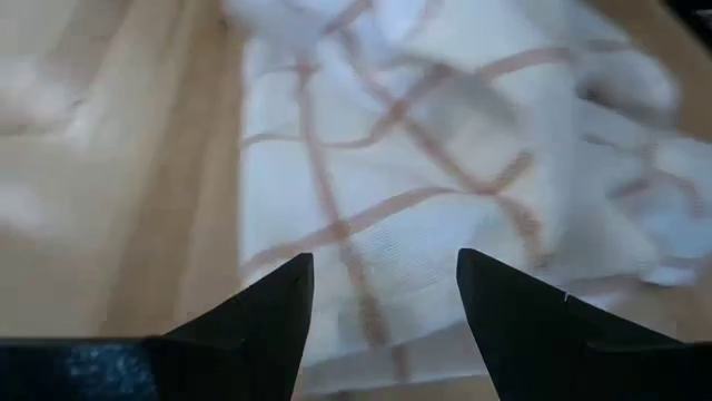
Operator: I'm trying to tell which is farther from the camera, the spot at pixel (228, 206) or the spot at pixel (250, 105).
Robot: That's the spot at pixel (250, 105).
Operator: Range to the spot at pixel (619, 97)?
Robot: Roughly 19.4 centimeters from the viewpoint.
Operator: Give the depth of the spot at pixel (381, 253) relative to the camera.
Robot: Estimated at 15.4 centimeters.
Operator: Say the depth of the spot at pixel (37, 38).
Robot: It's about 26.2 centimeters away.
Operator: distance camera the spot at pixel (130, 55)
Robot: Depth: 24.9 centimeters.
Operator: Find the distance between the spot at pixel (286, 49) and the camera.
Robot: The spot at pixel (286, 49) sits about 23.8 centimeters away.
